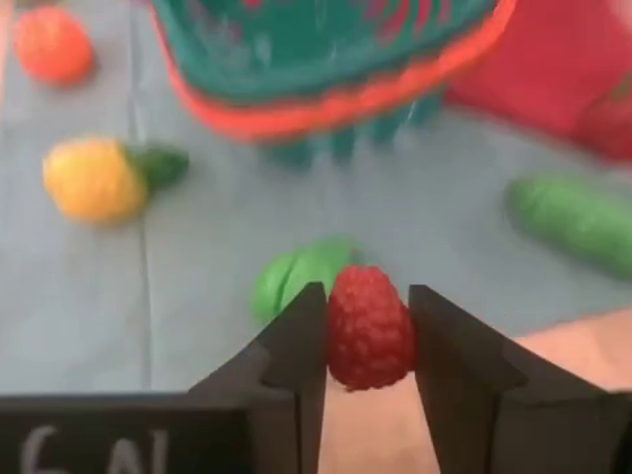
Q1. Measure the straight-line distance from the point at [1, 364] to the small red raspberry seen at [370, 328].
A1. 0.259 meters

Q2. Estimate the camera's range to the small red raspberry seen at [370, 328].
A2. 0.092 meters

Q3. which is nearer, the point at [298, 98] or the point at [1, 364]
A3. the point at [298, 98]

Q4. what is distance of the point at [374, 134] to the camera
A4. 0.259 meters

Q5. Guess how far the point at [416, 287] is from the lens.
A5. 0.103 meters

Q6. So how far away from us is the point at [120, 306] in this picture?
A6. 0.257 meters

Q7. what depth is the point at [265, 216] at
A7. 0.263 meters

